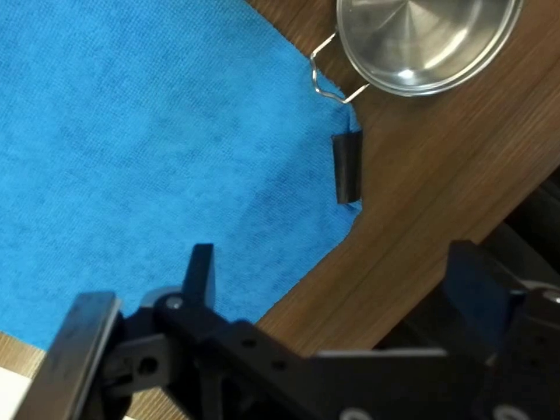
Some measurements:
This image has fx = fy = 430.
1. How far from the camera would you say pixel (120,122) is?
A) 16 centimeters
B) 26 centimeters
B
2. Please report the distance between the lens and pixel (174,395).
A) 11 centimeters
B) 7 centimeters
A
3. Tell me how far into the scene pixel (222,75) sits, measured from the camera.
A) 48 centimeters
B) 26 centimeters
B
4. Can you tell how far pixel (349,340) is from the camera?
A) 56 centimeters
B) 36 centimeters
B
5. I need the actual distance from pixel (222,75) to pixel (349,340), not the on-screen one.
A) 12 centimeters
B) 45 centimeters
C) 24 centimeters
C
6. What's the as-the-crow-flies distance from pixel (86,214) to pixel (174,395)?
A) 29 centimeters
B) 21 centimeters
B
